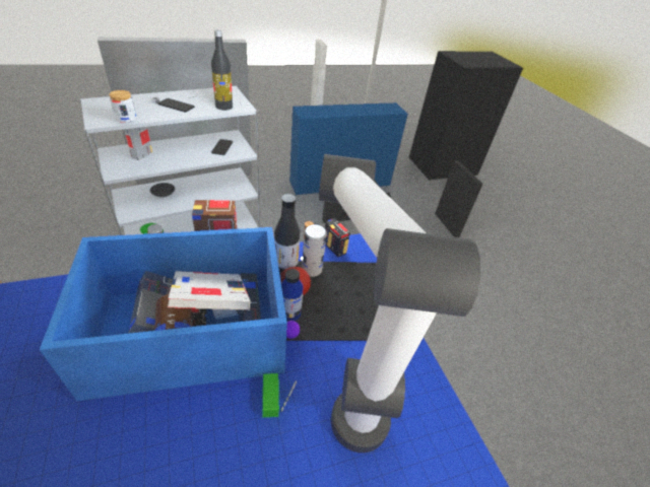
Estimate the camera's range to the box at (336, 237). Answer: 1.018 m
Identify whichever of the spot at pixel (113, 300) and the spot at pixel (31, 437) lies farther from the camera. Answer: the spot at pixel (113, 300)
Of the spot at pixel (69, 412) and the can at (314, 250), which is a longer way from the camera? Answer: the can at (314, 250)
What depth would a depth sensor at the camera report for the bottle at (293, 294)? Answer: 0.812 m
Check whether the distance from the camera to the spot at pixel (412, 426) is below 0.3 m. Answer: no
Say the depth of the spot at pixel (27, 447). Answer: 0.639 m
